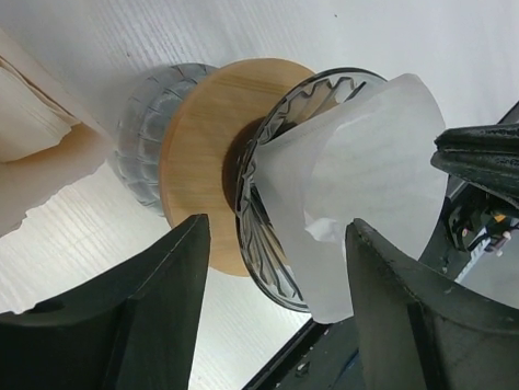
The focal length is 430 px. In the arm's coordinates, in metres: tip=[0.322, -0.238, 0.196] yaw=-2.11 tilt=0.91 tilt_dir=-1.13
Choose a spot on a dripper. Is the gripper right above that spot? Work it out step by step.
Dripper: pixel (261, 244)
Spot straight below the gripper: (240, 215)
Offset right in the picture ≈ 0.008 m
Offset up in the picture ≈ -0.014 m
Picture right, in the arm's axes = (cos(yaw), sin(yaw)) = (cos(-2.11), sin(-2.11)) = (-0.513, -0.858)
Picture up, in the arm's axes = (-sin(yaw), cos(yaw)) = (0.858, -0.513)
Move = offset right × picture right + offset up × picture up = 0.008 × (-0.513, -0.858) + (-0.014) × (0.858, -0.513) = (-0.016, 0.000) m
New position = tip + move = (0.322, -0.238) + (-0.016, 0.000) = (0.306, -0.238) m
Distance to move = √((-0.016)² + 0.000²) = 0.016 m
Lined up (within 0.02 m)? 0.016 < 0.02, so yes
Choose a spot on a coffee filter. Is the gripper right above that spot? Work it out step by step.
Coffee filter: pixel (372, 185)
Spot straight below the gripper: (240, 215)
Offset right in the picture ≈ 0.043 m
Offset up in the picture ≈ 0.012 m
Picture right, in the arm's axes = (cos(yaw), sin(yaw)) = (cos(-2.11), sin(-2.11)) = (-0.513, -0.858)
Picture up, in the arm's axes = (-sin(yaw), cos(yaw)) = (0.858, -0.513)
Move = offset right × picture right + offset up × picture up = 0.043 × (-0.513, -0.858) + 0.012 × (0.858, -0.513) = (-0.012, -0.043) m
New position = tip + move = (0.322, -0.238) + (-0.012, -0.043) = (0.310, -0.281) m
Distance to move = √((-0.012)² + (-0.043)²) = 0.045 m
Lined up (within 0.02 m)? 0.045 ≥ 0.02, so no
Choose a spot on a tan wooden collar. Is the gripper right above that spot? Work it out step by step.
Tan wooden collar: pixel (207, 146)
Spot straight below the gripper: (240, 215)
Offset right in the picture ≈ 0.008 m (measured in the arm's xy plane; from this camera angle, the point appears left of the landing spot)
Offset up in the picture ≈ 0.024 m
Picture right, in the arm's axes = (cos(yaw), sin(yaw)) = (cos(-2.11), sin(-2.11)) = (-0.513, -0.858)
Picture up, in the arm's axes = (-sin(yaw), cos(yaw)) = (0.858, -0.513)
Move = offset right × picture right + offset up × picture up = 0.008 × (-0.513, -0.858) + 0.024 × (0.858, -0.513) = (0.016, -0.019) m
New position = tip + move = (0.322, -0.238) + (0.016, -0.019) = (0.338, -0.257) m
Distance to move = √(0.016² + (-0.019)²) = 0.025 m
Lined up (within 0.02 m)? 0.025 ≥ 0.02, so no
